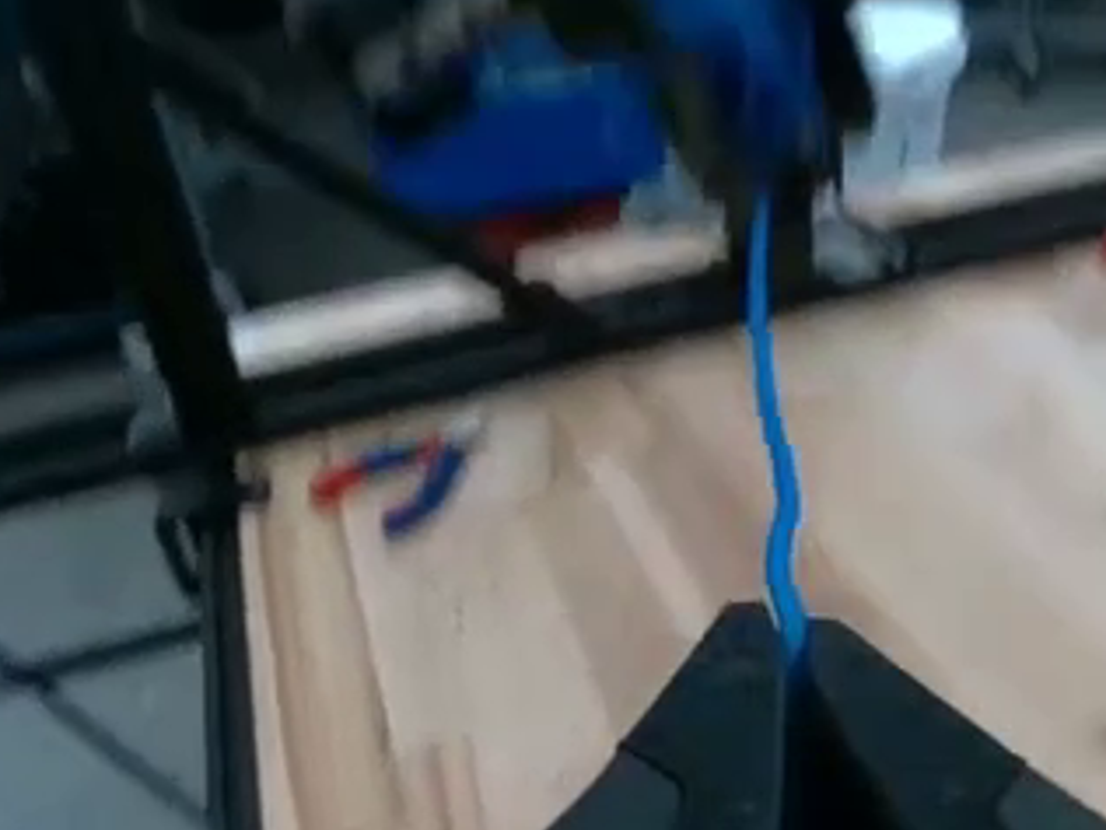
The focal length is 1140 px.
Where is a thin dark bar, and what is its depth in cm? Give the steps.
Position in the image: (190, 75)
Edge pixels: (142, 41), (556, 328)
Span in pixels = √((556 − 142)² + (328 − 41)²) = 504 px
Physical span ≈ 26.5 cm
Depth = focal length × physical span ÷ span in pixels = 1140 × 26.5 ÷ 504 = 59.9 cm
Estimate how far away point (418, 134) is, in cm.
32.6
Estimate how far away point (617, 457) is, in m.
0.623
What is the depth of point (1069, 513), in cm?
54.9
